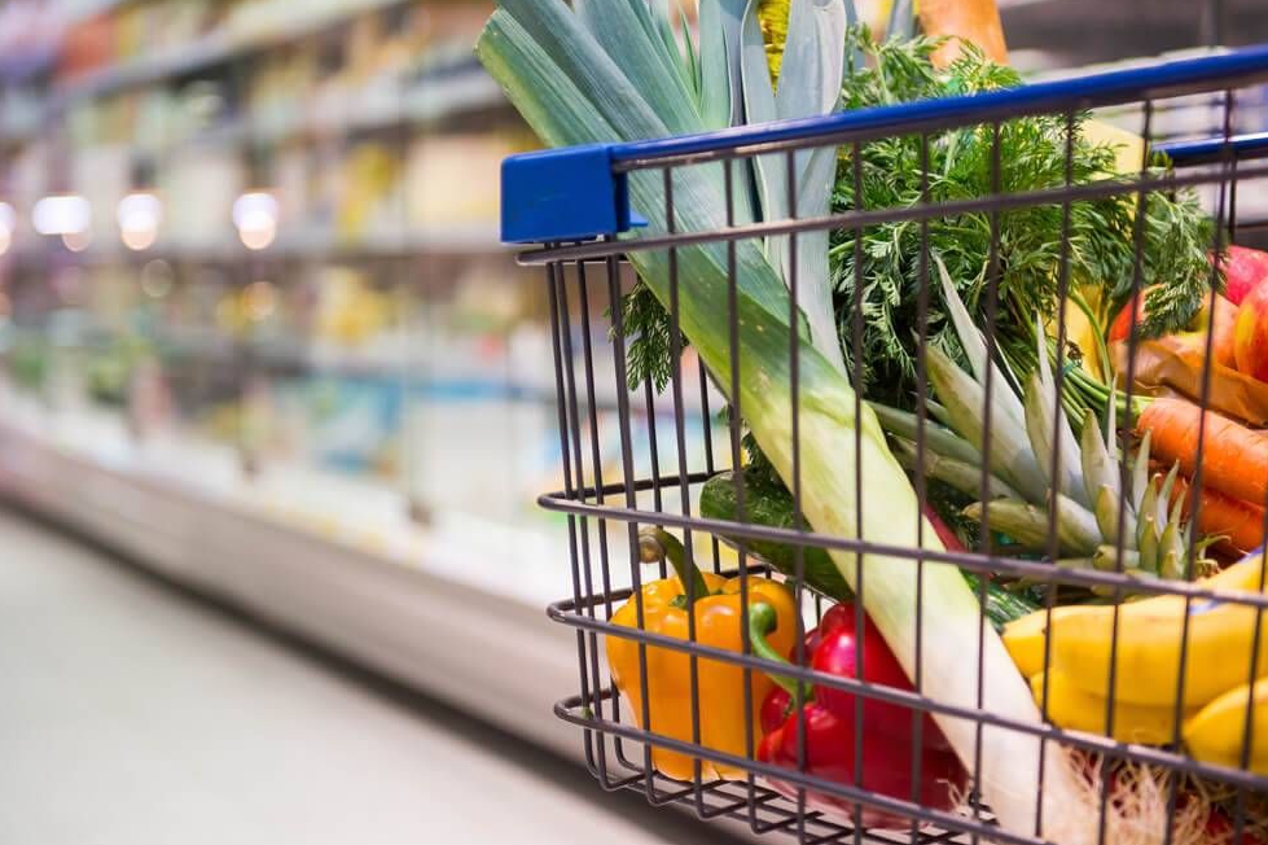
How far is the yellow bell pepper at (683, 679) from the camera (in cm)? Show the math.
Edge pixels: (755, 575), (674, 779)
Real size ~ 13.1 cm
Apparent size = sqrt((755 - 674)**2 + (779 - 575)**2) = 219 px
Focal length ~ 1390 px
Depth = focal length * real size / apparent size = 1390 * 13.1 / 219 = 83.1 cm
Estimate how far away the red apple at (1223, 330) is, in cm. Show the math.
Edge pixels: (1224, 296), (1220, 364)
Real size ~ 4.0 cm
Apparent size = sqrt((1224 - 1220)**2 + (364 - 296)**2) = 68 px
Depth = focal length * real size / apparent size = 1390 * 4.0 / 68 = 81.8 cm
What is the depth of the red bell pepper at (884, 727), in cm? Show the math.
Edge pixels: (829, 608), (953, 810)
Real size ~ 12.8 cm
Apparent size = sqrt((953 - 829)**2 + (810 - 608)**2) = 237 px
Depth = focal length * real size / apparent size = 1390 * 12.8 / 237 = 75.1 cm
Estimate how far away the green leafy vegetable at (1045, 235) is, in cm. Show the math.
Edge pixels: (829, 242), (1212, 242)
Real size ~ 23.5 cm
Apparent size = 1212 - 829 = 383 px
Depth = focal length * real size / apparent size = 1390 * 23.5 / 383 = 85.3 cm
